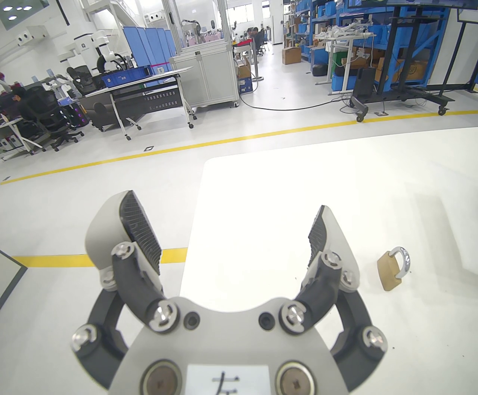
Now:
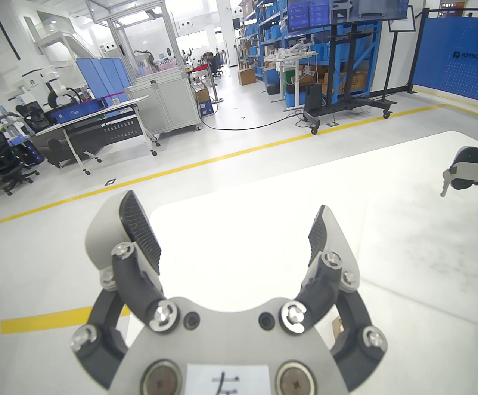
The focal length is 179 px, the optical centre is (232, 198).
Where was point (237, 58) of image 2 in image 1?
[283, 35]
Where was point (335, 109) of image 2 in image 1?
[386, 98]
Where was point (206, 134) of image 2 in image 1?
[243, 111]
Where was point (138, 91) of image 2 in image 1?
[182, 62]
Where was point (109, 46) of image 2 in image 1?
[153, 16]
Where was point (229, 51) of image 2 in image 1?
[274, 28]
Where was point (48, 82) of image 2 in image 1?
[98, 47]
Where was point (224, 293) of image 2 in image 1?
[276, 229]
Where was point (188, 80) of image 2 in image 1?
[232, 54]
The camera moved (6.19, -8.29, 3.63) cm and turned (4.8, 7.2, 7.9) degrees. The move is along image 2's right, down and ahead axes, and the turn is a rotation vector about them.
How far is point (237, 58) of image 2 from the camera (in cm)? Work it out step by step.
Match in image 1: (283, 35)
Lens distortion: too large to triangulate
Estimated depth ≈ 635.3 cm
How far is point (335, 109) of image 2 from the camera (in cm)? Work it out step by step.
Match in image 1: (386, 98)
Lens distortion: too large to triangulate
Estimated depth ≈ 225.0 cm
